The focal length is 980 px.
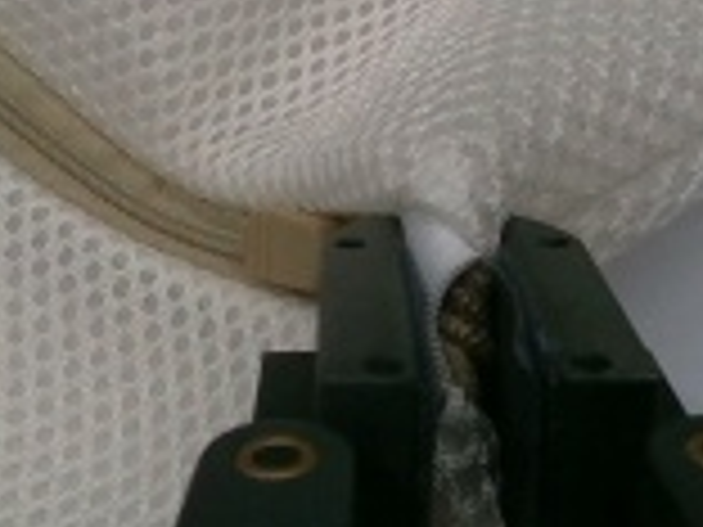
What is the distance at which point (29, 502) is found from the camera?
0.367 feet

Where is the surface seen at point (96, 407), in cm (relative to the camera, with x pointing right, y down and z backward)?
(-3.1, 1.7, -11.9)

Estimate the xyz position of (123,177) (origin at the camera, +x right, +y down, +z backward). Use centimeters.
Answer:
(-3.3, -1.2, -14.1)

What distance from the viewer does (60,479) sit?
0.374ft

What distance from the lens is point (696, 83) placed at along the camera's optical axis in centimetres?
12.2

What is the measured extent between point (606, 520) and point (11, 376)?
79mm

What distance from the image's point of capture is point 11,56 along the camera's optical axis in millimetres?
152

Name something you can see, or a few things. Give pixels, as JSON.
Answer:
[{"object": "bunched mesh", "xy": [448, 249]}]

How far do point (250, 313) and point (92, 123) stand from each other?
45 millimetres

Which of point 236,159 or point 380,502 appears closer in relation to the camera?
point 380,502

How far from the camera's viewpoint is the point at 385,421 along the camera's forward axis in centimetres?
7.4

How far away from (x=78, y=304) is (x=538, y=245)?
0.207 ft

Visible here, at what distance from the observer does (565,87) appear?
11.5cm

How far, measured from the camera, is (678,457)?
6.8 centimetres

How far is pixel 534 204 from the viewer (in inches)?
4.61

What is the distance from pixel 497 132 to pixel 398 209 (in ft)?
0.05

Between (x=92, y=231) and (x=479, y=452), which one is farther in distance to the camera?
(x=92, y=231)

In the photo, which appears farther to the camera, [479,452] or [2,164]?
[2,164]
